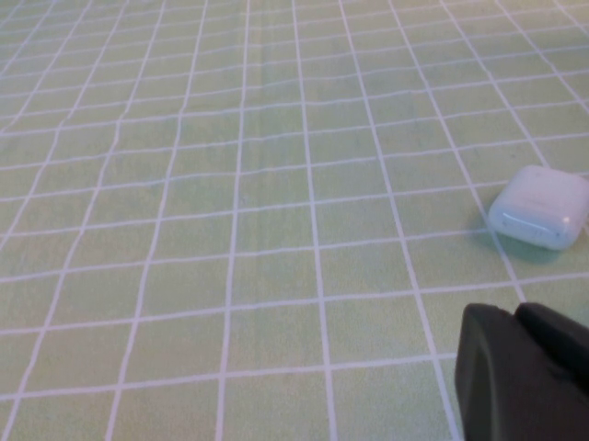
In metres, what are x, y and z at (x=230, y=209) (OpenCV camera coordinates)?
(-0.038, -0.012, 0.347)

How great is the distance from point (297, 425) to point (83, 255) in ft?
0.56

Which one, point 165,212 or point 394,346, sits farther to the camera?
point 165,212

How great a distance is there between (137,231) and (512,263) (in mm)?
215

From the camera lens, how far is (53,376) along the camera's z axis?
26.9 cm

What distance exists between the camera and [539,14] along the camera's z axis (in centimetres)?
49.9

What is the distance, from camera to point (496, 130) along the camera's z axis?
14.80 inches

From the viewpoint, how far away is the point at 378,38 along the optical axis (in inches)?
19.84

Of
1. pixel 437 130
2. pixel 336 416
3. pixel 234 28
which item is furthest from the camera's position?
pixel 234 28

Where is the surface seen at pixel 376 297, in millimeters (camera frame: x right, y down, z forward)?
(44, 35, 281)

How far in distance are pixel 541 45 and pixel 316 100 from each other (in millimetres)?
191

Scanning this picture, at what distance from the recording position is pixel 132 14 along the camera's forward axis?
625 mm

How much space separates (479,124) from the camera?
1.260ft

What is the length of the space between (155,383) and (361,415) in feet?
0.31

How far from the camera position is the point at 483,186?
1.098ft

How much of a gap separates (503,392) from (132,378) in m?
0.22

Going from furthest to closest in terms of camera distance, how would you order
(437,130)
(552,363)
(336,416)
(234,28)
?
(234,28)
(437,130)
(336,416)
(552,363)

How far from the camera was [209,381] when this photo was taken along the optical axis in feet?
0.84

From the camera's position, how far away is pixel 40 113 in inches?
18.65

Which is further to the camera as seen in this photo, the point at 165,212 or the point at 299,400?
the point at 165,212

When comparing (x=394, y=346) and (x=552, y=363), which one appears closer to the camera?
(x=552, y=363)

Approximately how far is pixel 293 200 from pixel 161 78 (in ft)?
0.73

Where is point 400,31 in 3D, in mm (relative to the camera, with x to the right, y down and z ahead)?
(100, -179, 508)
